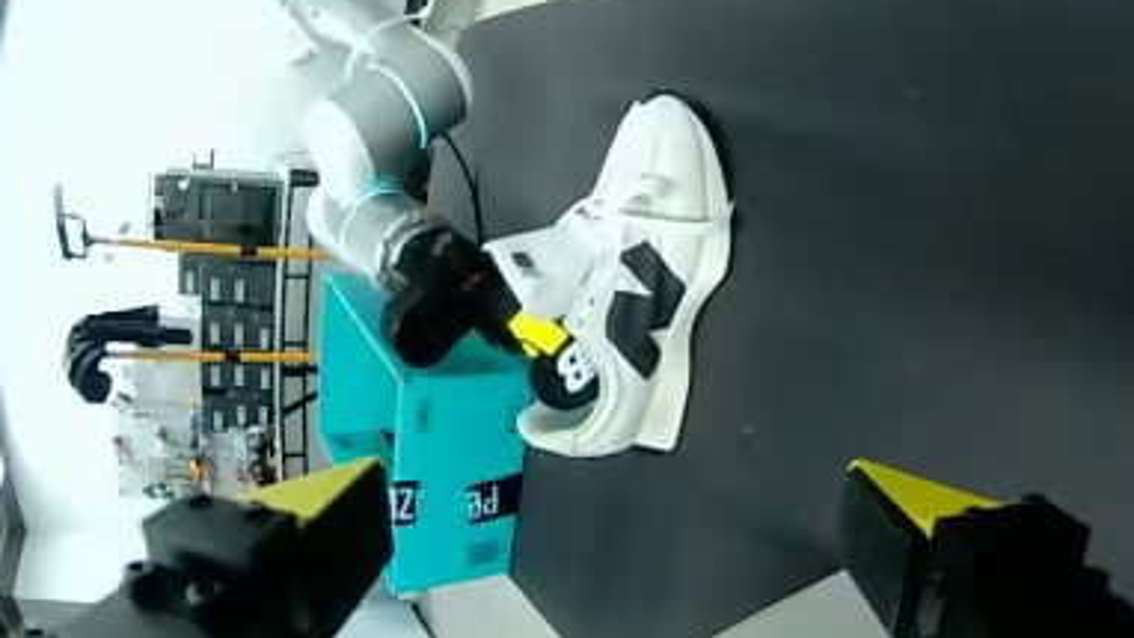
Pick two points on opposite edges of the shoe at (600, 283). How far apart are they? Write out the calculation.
Real size ≈ 15.5 cm
Opposite edges: (518, 298), (728, 261)
Size in pixels = √((728 - 518)² + (298 - 261)²) = 213 px
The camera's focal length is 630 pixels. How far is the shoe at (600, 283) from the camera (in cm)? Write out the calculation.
Depth = focal length × real size / size in pixels = 630 × 15.5 / 213 = 45.8 cm
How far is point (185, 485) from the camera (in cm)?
287.2
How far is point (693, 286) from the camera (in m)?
0.460
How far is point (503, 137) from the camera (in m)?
0.761
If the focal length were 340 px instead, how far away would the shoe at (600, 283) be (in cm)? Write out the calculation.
Depth = focal length × real size / size in pixels = 340 × 15.5 / 213 = 24.7 cm
